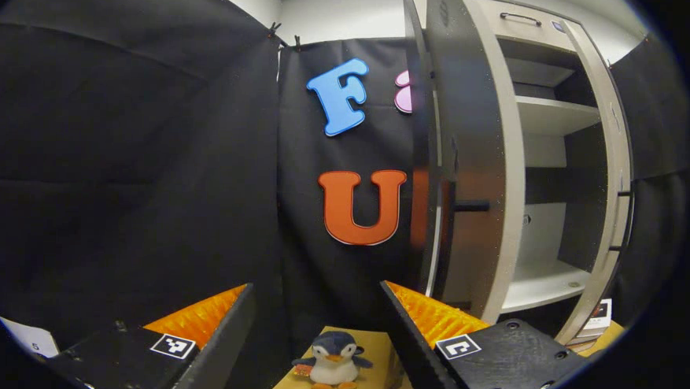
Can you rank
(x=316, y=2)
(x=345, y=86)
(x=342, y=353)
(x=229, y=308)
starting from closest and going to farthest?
(x=229, y=308)
(x=342, y=353)
(x=345, y=86)
(x=316, y=2)

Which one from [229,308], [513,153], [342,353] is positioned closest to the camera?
[229,308]

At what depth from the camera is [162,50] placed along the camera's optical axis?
39.4cm

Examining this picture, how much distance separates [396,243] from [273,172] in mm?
555

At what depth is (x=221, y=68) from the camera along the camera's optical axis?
60.8cm

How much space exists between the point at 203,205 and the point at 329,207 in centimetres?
47.6

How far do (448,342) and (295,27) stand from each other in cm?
175.8

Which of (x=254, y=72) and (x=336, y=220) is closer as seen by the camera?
(x=254, y=72)

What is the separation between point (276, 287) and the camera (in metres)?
0.904

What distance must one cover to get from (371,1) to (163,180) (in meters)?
1.625

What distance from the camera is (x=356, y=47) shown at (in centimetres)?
90.6

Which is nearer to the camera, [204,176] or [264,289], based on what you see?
[204,176]

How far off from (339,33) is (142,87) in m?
1.201

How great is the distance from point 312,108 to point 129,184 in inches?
29.84

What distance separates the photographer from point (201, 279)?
0.603 m

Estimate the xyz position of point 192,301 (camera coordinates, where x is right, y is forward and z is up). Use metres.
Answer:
(-0.428, 0.571, -0.365)

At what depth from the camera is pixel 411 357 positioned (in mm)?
88

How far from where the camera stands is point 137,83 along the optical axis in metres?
0.366

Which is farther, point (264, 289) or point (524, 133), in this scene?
point (264, 289)

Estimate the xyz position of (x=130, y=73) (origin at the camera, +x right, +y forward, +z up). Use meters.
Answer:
(-0.470, 0.340, 0.297)

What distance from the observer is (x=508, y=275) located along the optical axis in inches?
5.39

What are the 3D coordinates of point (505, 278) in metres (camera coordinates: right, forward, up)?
(0.110, 0.137, -0.066)

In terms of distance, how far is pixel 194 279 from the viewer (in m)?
0.583
